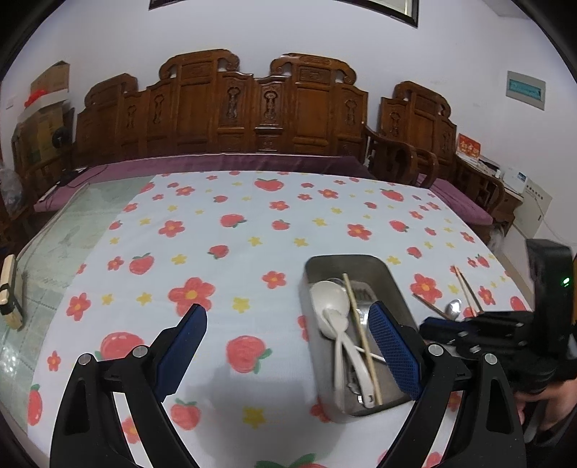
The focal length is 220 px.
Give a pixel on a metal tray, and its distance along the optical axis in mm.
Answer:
[388, 278], 284 mm

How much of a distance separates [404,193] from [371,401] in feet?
2.16

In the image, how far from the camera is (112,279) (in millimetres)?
282

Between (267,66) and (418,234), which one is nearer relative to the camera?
(418,234)

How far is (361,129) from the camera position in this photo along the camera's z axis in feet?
3.88

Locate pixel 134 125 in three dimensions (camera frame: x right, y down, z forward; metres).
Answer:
(-0.990, -0.774, 1.018)

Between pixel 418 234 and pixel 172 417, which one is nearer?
pixel 172 417

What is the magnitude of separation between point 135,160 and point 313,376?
146.6 cm

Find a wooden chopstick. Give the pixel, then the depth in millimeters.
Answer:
[360,331], 247 millimeters

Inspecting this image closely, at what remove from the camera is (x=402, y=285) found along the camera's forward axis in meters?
0.34

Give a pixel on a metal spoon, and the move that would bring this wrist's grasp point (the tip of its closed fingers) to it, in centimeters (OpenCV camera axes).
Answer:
(452, 308), offset (27.0, 7.0, 14.8)

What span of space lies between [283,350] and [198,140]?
1272 mm

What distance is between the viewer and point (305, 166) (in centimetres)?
103.7

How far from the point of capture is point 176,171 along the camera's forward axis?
0.93 m

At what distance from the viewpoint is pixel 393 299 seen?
0.878 feet

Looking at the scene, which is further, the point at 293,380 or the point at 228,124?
the point at 228,124

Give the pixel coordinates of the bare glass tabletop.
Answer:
[69, 230]

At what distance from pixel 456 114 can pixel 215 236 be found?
6.170ft

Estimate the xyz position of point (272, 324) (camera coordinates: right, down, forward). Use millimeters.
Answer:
(-20, 101, 267)

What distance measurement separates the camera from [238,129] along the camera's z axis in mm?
1133

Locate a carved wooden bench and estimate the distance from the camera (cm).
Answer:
(224, 108), 107.0 cm

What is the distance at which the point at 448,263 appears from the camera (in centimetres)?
39.3
